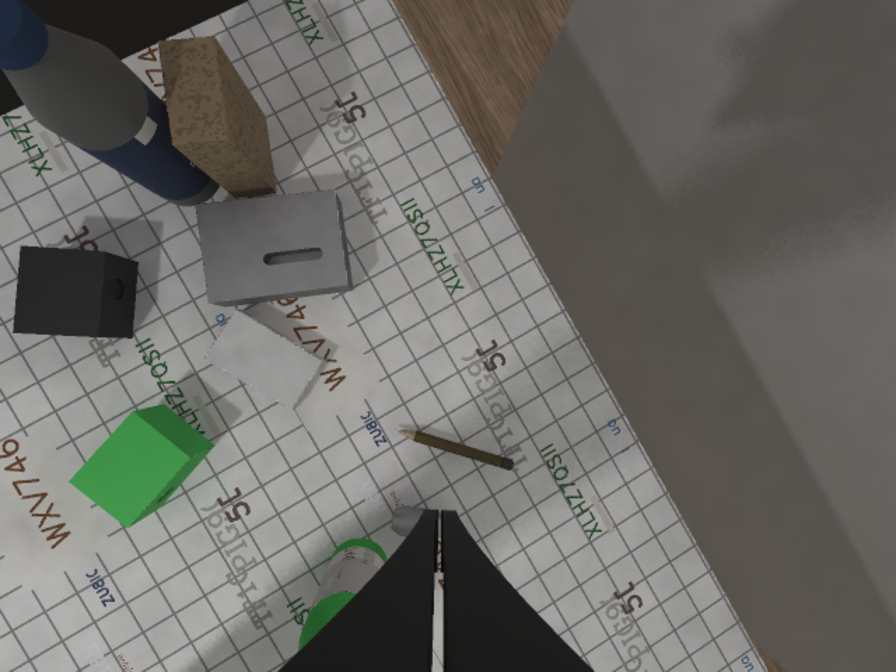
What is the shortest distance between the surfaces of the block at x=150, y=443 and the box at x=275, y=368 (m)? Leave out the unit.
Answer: 0.051
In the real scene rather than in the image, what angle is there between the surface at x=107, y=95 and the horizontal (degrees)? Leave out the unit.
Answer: 66
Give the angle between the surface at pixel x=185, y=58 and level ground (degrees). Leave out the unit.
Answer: 0
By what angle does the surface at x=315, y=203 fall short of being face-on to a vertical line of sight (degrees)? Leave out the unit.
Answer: 0
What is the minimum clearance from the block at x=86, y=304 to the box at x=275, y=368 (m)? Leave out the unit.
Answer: 0.062
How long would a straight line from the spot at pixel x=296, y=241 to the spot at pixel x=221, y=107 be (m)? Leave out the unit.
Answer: 0.093
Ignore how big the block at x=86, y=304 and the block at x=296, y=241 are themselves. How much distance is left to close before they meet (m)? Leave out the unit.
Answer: 0.061
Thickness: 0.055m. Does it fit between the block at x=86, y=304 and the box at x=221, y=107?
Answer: Yes
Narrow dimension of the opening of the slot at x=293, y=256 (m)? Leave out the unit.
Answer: 0.009
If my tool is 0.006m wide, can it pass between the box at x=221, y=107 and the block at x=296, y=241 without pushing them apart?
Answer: Yes
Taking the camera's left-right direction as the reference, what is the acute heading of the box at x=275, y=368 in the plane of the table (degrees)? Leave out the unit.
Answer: 31
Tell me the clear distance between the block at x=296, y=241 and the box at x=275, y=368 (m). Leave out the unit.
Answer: 0.005
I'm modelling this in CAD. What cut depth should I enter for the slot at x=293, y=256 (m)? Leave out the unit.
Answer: 0.012
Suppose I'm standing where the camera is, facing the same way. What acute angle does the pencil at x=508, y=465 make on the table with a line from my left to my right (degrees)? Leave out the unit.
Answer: 18
